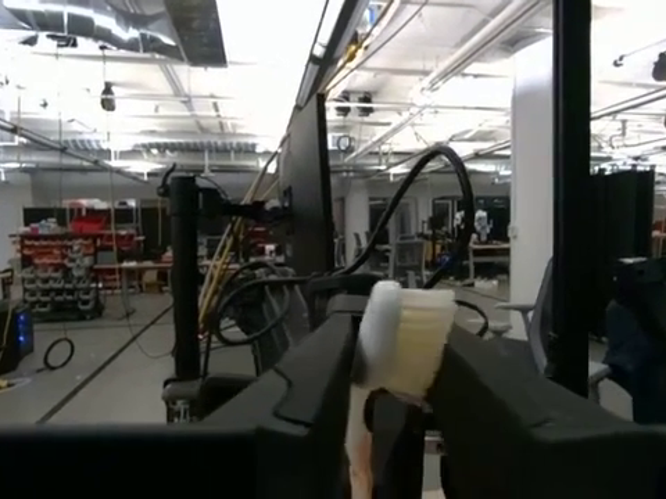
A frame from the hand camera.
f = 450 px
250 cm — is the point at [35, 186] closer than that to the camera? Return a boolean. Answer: false
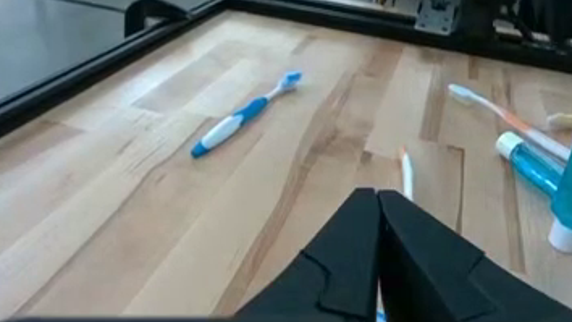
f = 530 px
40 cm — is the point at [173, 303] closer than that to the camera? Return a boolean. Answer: true
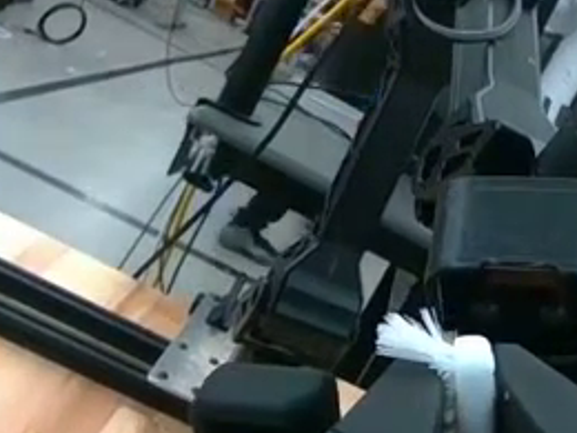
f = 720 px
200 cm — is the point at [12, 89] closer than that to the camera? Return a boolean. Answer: false
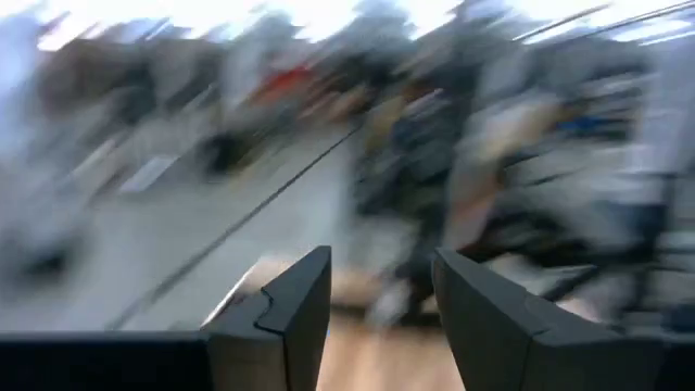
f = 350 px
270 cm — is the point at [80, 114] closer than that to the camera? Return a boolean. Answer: false
